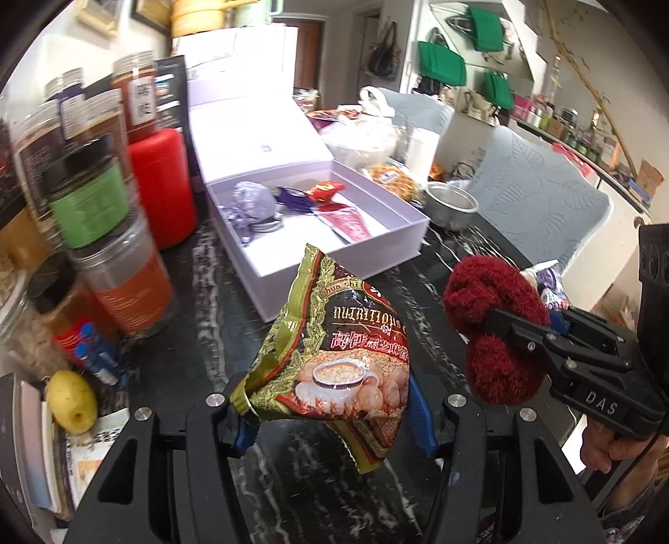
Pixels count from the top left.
farther from lens, pixel (402, 197) or the green-and-red oatmeal snack bag seen at (339, 347) = pixel (402, 197)
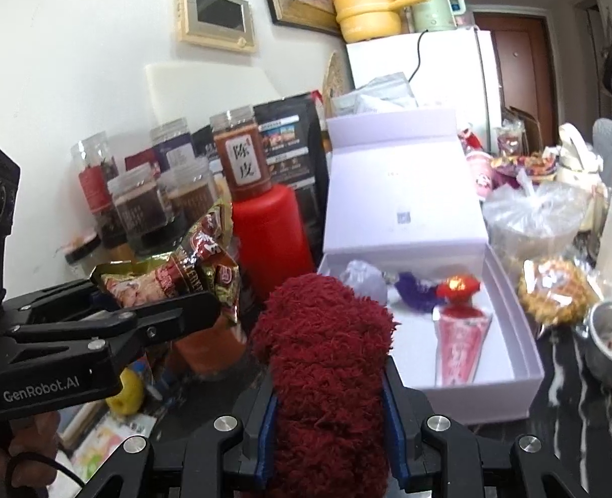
farther from lens, pixel (476, 447) or pixel (466, 239) = pixel (466, 239)
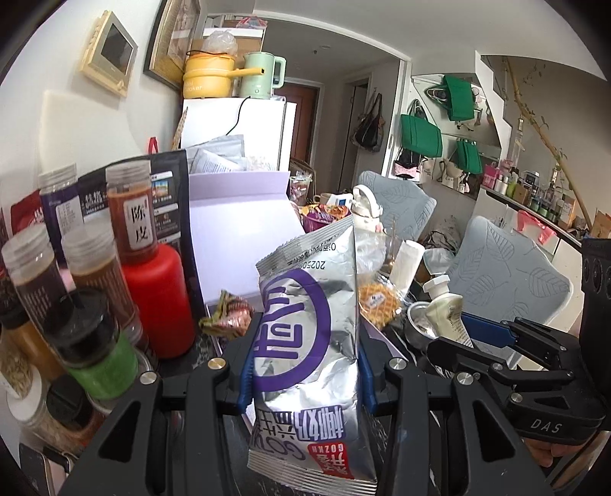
farther from lens, the silver snack bag seen at (306, 343) or pixel (487, 305) = pixel (487, 305)
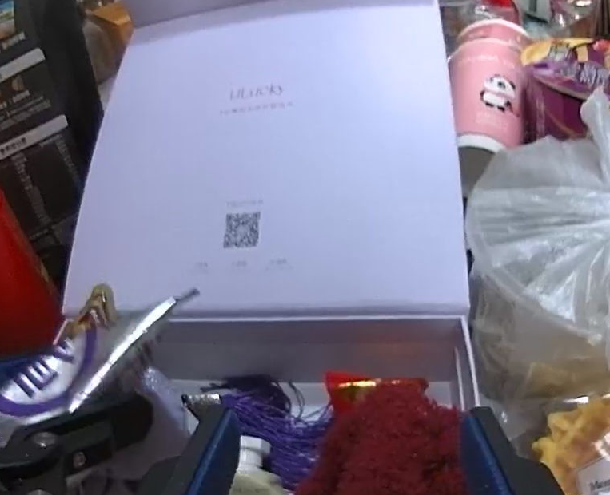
farther from lens, pixel (76, 415) or the purple tassel seen at (280, 410) = the purple tassel seen at (280, 410)
